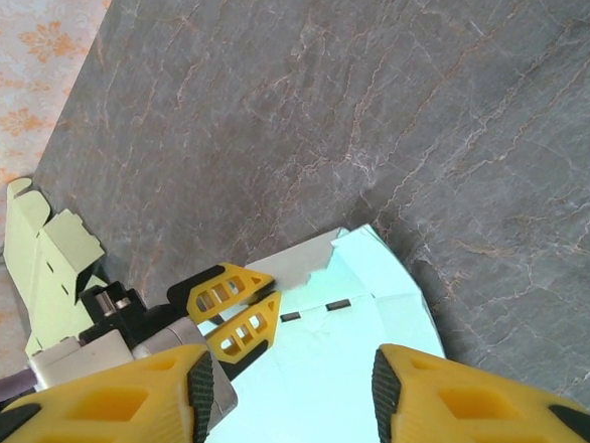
- Check if the spot at pixel (496, 408) is closer to camera than the spot at pixel (158, 300).
(A) Yes
(B) No
- A
- Say whether the spot at pixel (14, 319) is located less than 40 centimetres from the camera that shot this.
(A) Yes
(B) No
- B
- Which one is closer up, the spot at pixel (467, 309) or the spot at pixel (12, 269)?
(A) the spot at pixel (467, 309)
(B) the spot at pixel (12, 269)
- A
